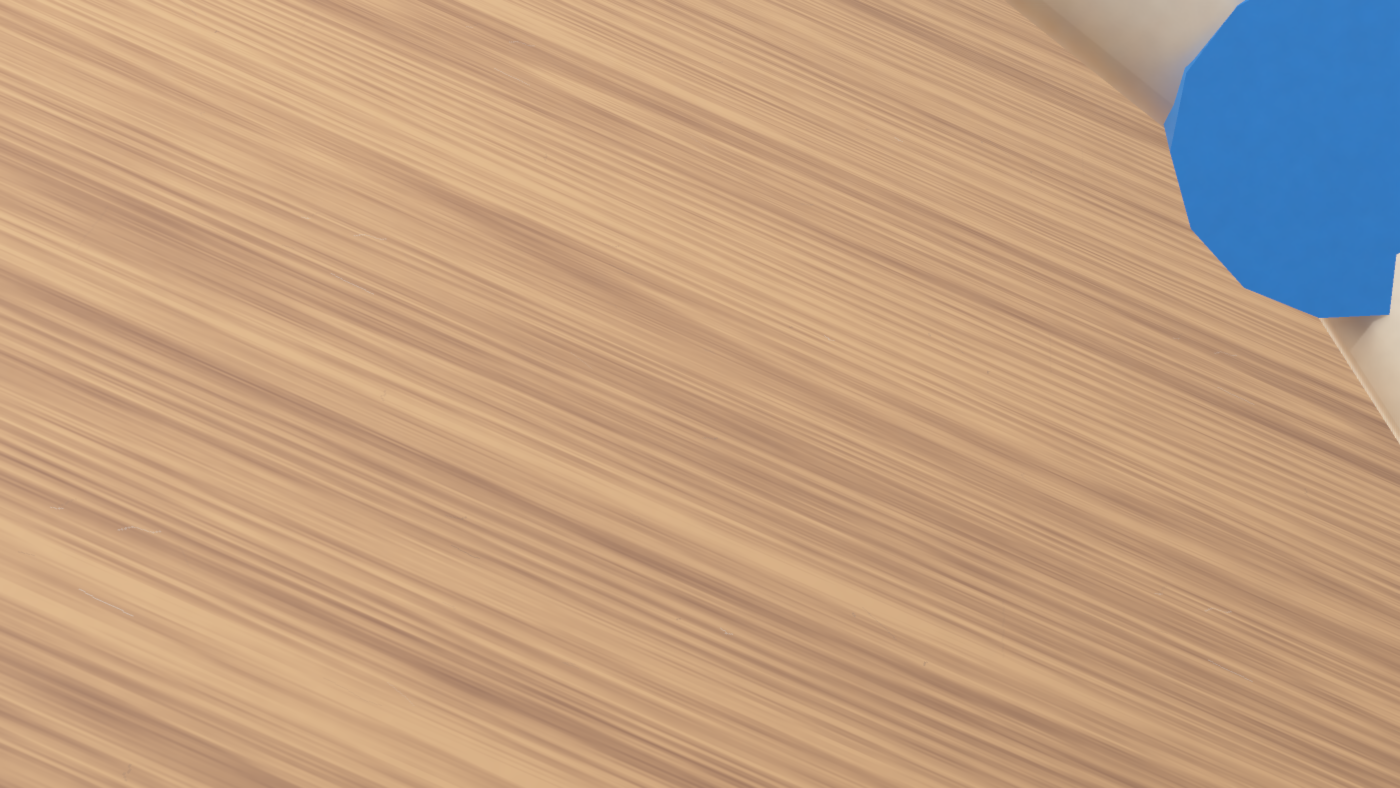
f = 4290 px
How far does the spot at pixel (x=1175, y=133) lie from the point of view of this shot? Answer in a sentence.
It's 74 centimeters away.

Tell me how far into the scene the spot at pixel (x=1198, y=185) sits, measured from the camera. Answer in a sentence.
It's roughly 74 centimeters from the lens.

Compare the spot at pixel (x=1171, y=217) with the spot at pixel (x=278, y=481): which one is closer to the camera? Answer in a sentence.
That's the spot at pixel (x=278, y=481).

